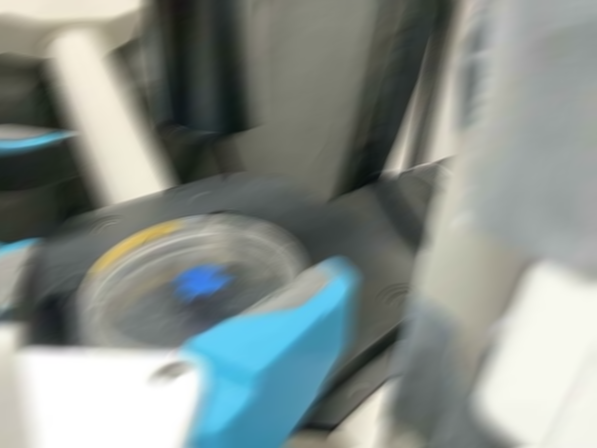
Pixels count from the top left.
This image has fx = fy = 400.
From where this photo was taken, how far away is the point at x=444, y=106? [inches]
Somewhere near 39.5 inches.
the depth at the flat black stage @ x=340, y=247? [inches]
I'd say 9.6 inches.
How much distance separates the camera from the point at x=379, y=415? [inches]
It's about 6.4 inches away.
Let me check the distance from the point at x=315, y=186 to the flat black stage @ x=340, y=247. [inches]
Approximately 34.7 inches.
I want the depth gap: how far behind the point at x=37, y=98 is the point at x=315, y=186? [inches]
The gap is 15.8 inches.
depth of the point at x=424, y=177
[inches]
Roughly 32.1 inches from the viewpoint.
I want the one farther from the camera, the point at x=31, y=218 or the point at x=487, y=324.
Probably the point at x=31, y=218.
